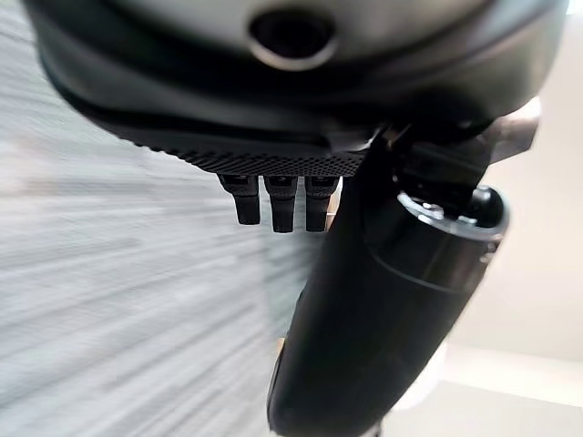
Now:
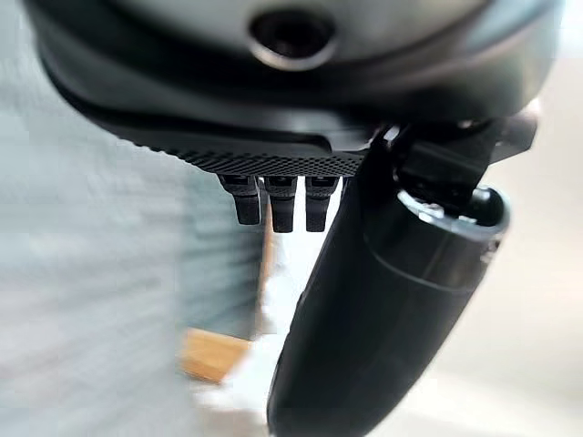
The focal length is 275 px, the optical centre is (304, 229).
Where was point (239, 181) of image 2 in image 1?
on the gripper
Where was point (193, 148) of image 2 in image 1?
on the gripper
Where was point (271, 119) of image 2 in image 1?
on the gripper
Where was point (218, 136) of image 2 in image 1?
on the gripper
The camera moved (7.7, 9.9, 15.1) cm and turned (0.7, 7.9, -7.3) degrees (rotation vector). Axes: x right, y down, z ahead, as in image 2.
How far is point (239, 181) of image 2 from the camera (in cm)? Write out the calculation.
Match in image 1: it moves with the camera, so can't triangulate
Estimated depth: about 12.3 cm
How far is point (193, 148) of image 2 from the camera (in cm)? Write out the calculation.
Match in image 1: it moves with the camera, so can't triangulate
Estimated depth: about 7.0 cm
